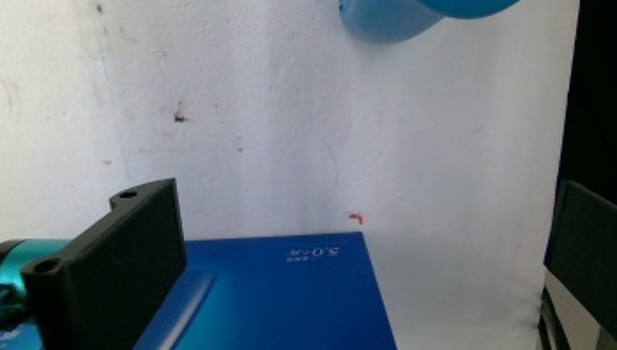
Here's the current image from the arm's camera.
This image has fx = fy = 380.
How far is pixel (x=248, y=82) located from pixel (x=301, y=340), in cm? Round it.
approx. 16 centimetres
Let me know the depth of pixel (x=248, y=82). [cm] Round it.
approx. 25 centimetres
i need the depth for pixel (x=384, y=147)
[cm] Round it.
approx. 26 centimetres
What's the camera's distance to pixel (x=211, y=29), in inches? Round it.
approx. 9 inches
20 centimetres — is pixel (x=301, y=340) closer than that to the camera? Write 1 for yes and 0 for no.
1
